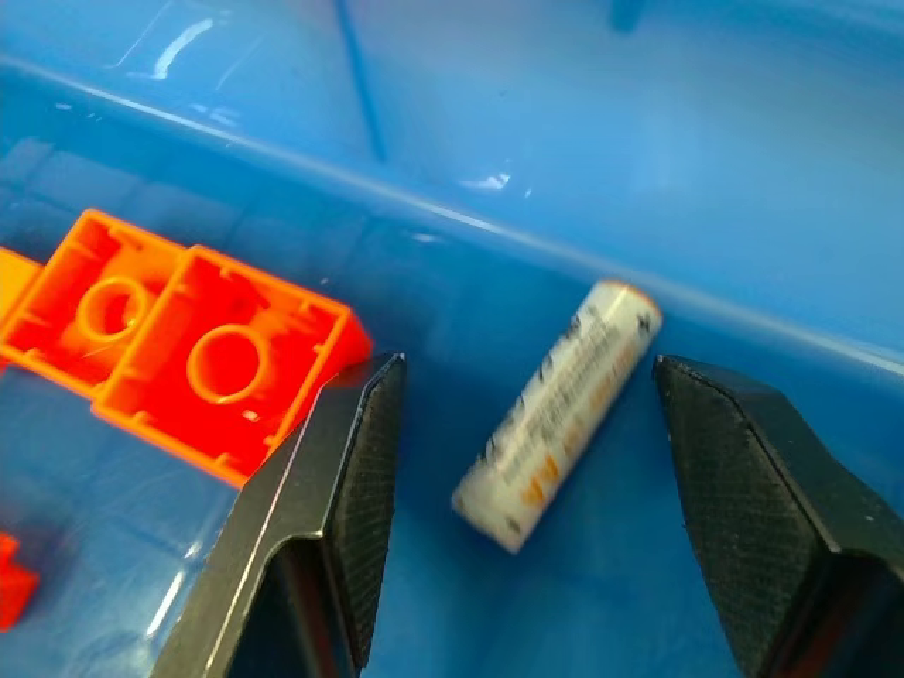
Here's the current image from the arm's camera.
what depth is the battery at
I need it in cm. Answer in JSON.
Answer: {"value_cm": 9.5}
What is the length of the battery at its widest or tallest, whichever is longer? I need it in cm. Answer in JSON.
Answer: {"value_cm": 5.0}
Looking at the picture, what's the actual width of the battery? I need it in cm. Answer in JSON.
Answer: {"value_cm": 1.4}
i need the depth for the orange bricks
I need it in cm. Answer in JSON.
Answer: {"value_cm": 10.3}
